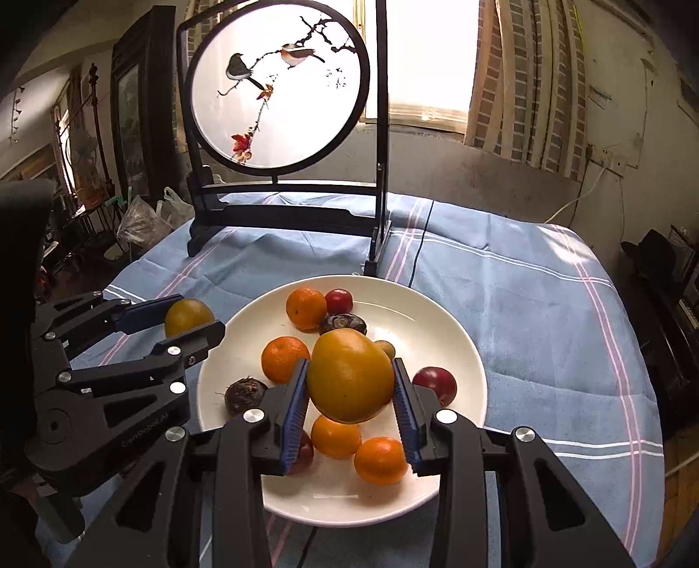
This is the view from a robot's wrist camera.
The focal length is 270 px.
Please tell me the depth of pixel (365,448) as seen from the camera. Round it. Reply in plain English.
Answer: Somewhere near 17 centimetres.
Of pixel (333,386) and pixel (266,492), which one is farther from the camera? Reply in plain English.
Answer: Pixel (266,492).
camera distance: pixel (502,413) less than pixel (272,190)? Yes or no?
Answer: Yes
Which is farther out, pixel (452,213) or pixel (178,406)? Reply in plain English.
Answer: Pixel (452,213), it's more distant.
